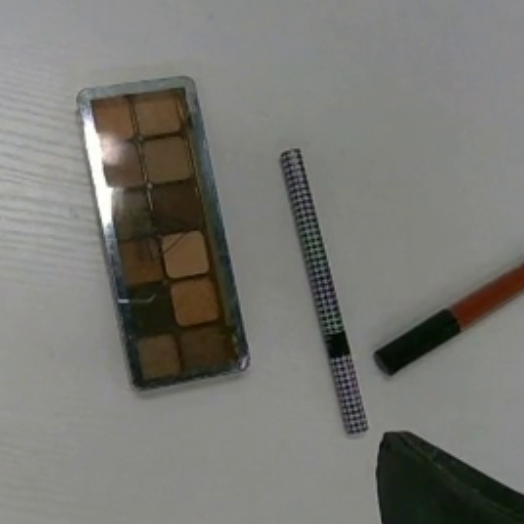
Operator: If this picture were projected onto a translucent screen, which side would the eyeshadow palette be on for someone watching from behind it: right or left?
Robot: right
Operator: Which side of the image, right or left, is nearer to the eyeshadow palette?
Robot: left
